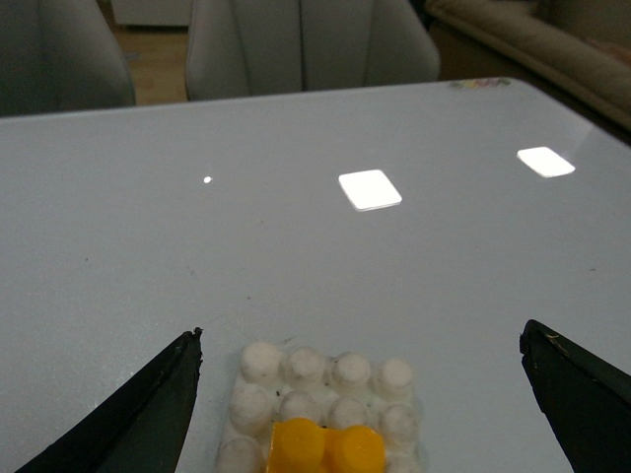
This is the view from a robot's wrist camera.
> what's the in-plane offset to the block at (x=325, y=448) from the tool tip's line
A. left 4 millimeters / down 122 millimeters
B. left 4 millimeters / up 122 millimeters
A
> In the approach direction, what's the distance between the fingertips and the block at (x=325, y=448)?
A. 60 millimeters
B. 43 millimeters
B
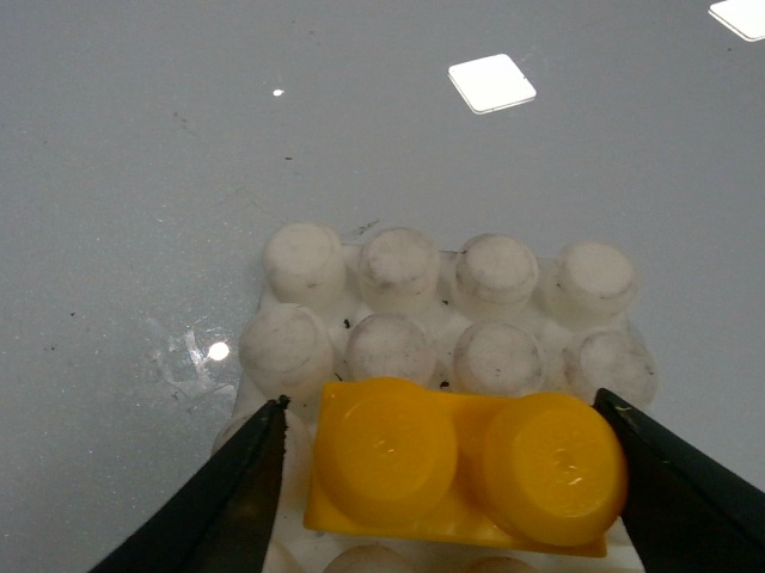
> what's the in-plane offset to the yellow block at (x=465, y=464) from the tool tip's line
right 7 millimeters / down 4 millimeters
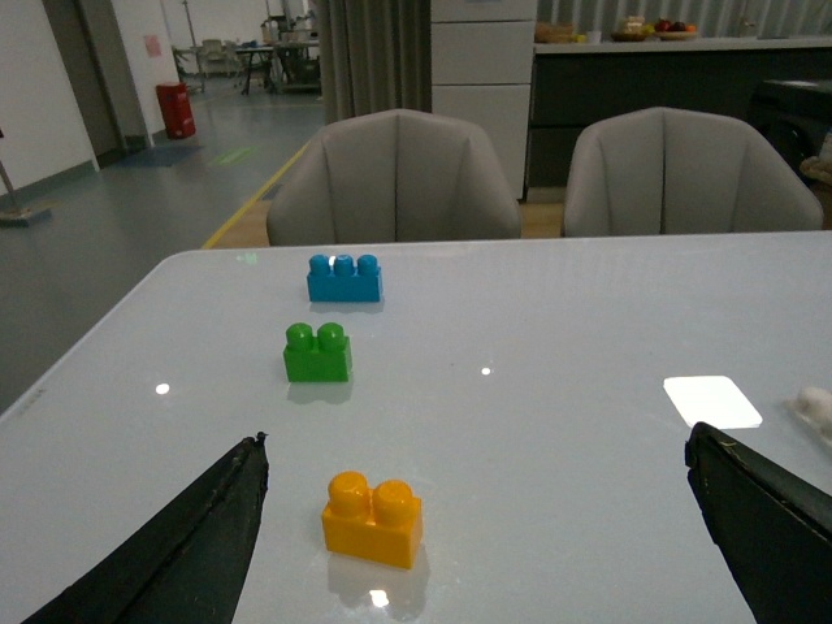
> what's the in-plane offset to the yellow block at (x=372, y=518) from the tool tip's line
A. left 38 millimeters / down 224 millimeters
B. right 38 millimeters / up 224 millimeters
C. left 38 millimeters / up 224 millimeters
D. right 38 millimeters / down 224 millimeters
A
